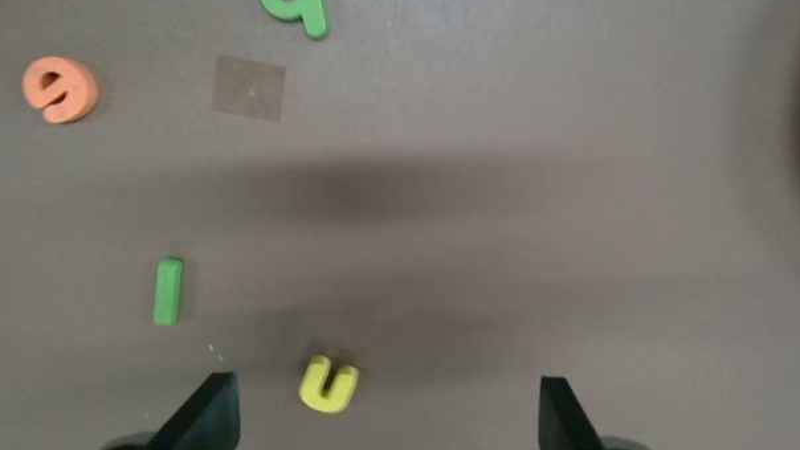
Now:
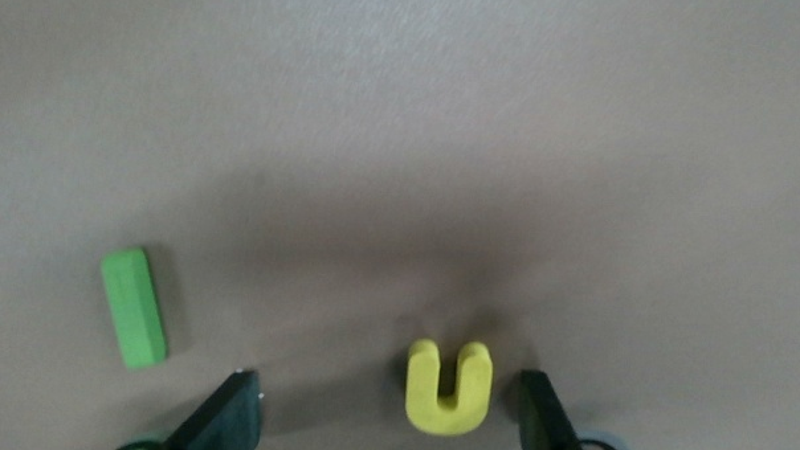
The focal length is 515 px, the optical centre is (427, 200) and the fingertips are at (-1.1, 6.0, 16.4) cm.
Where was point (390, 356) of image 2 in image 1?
[301, 360]
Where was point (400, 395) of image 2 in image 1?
[300, 381]
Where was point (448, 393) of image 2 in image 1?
[326, 388]
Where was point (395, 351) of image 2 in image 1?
[304, 358]
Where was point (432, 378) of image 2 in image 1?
[320, 378]
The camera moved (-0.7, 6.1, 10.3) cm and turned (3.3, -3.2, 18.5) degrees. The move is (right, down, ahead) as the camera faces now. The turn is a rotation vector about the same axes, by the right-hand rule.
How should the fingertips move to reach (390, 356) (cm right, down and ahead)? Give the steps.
Same point in image 1: (301, 360)
Lens distortion: small
Corrected for the turn = (301, 360) rotated by (-3.3, 3.2, -18.5) degrees = (391, 419)
Parallax in y = 419 - 356 = 63 px
Pixels from centre = 419 - 200 = 219 px
Depth = (focal length * move down - pixels from centre * move ahead) / parallax = (515 * 6.1 - 219 * 10.3) / 63 = (3141.5 - 2255.7) / 63 = 885.8 / 63 = 14.1 cm
Right of the camera = (x - centre x) * depth / focal length = (390 - 427) * 14.1 / 515 = -1.0 cm
Down from the camera = (y - centre y) * depth / focal length = (356 - 200) * 14.1 / 515 = 4.3 cm
Offset = (right, down, depth) - fingertips = (-1.0, 4.3, 14.1) - (-1.1, 6.0, 16.4) = (0.1, -1.7, -2.3) cm
Between the fingers? no
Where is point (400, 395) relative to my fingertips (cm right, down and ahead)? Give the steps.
Same point in image 1: (300, 381)
Lens distortion: small
Corrected for the turn = (300, 381) rotated by (-3.3, 3.2, -18.5) degrees = (396, 440)
Parallax in y = 440 - 395 = 45 px
Pixels from centre = 440 - 200 = 240 px
Depth = (focal length * move down - pixels from centre * move ahead) / parallax = (515 * 6.1 - 240 * 10.3) / 45 = (3141.5 - 2472) / 45 = 669.5 / 45 = 14.9 cm
Right of the camera = (x - centre x) * depth / focal length = (400 - 427) * 14.9 / 515 = -0.8 cm
Down from the camera = (y - centre y) * depth / focal length = (395 - 200) * 14.9 / 515 = 5.6 cm
Offset = (right, down, depth) - fingertips = (-0.8, 5.6, 14.9) - (-1.1, 6.0, 16.4) = (0.3, -0.4, -1.5) cm
Between the fingers? yes
